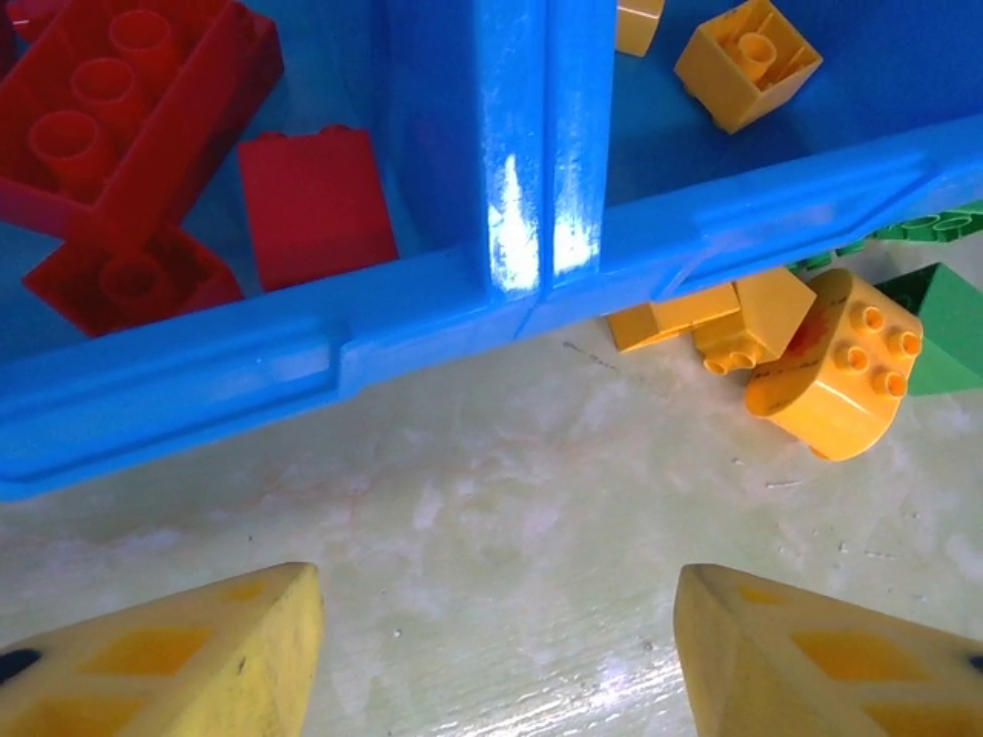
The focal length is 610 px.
Q1. Reading across the image the way English is read, which one comes later, the orange lego near (834, 390) or the red lego near (315, 200)?
A1. the orange lego

Q2. Suppose you tipped the photo onto its side so its top edge faced right. Which of the orange lego near (834, 390) or the red lego near (315, 200) would sit nearer the right edge?
A2. the red lego

Q3. Which way would you flick the red lego near (315, 200), left or right from the camera's view, to widen its gap to the orange lego near (834, 390)?
A3. left

Q4. Which of the orange lego near (834, 390) or the red lego near (315, 200) has the larger y coordinate if y increases downward in the image?
A4. the orange lego

